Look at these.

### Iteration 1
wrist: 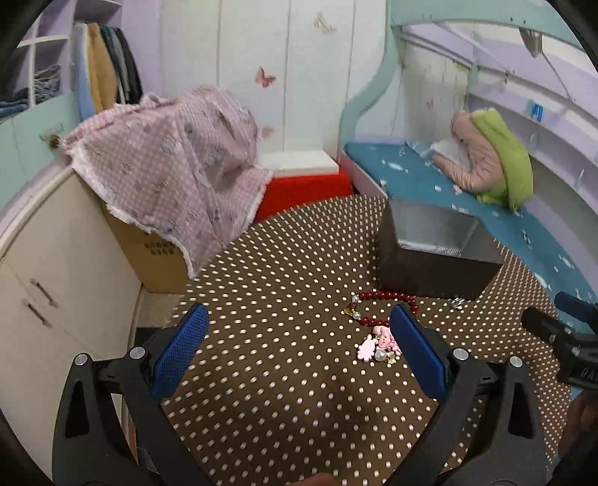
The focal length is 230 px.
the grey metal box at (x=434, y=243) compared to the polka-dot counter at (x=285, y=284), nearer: The polka-dot counter.
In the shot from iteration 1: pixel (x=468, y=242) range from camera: 26.0 centimeters.
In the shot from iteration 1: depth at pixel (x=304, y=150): 142.4 centimeters.

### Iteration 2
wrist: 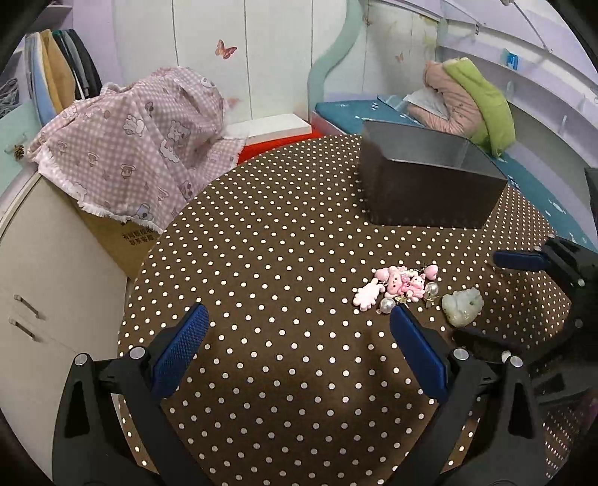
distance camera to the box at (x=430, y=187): 16.5 centimeters.
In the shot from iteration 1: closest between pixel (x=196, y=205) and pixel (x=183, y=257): Pixel (x=196, y=205).
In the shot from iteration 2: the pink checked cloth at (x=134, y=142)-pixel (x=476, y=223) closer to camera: Pixel (x=476, y=223).
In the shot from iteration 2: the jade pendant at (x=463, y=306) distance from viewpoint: 13.6 centimeters.
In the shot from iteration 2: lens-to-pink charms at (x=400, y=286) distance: 15.3 centimeters.
